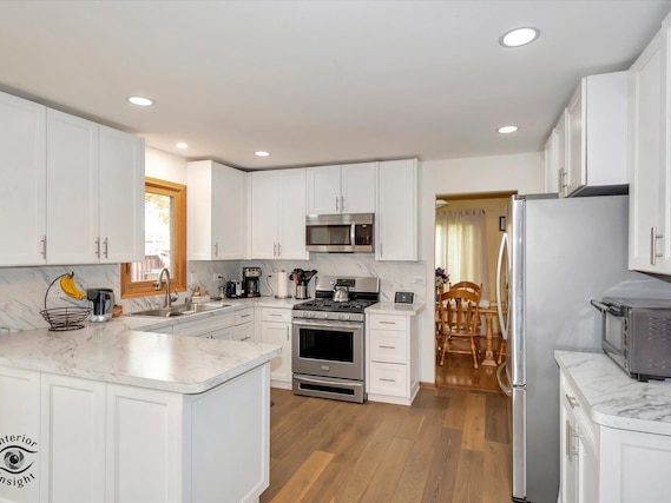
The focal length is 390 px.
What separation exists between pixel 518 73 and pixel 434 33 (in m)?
0.66

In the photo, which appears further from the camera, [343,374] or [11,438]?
[343,374]

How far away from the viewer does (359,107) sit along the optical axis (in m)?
2.53

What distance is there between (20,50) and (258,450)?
7.55 feet

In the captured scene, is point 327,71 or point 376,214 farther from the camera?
point 376,214

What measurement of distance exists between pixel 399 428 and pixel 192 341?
187 cm

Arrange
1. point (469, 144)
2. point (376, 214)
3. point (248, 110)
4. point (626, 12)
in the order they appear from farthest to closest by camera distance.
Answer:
1. point (376, 214)
2. point (469, 144)
3. point (248, 110)
4. point (626, 12)

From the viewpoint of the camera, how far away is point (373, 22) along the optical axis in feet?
5.23

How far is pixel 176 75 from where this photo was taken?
83.1 inches

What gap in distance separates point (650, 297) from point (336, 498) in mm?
2020

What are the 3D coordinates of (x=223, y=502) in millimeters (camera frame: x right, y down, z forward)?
(-526, 1185, 1842)

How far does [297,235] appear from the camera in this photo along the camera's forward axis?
4.31 meters

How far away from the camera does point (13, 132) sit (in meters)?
2.27

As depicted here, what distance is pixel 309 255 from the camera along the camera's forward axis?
14.3 ft

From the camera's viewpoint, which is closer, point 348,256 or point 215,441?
point 215,441

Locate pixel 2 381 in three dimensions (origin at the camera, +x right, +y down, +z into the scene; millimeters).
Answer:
(-1710, 669, 2052)

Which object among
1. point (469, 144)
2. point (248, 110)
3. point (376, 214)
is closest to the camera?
point (248, 110)

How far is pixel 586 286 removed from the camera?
200 cm

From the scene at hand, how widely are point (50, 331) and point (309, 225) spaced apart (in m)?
2.40

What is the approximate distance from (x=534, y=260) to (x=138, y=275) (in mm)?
3253

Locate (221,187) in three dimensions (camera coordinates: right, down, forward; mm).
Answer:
(-1200, -670, 4120)

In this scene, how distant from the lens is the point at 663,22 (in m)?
1.44

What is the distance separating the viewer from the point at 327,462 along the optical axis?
8.74 feet
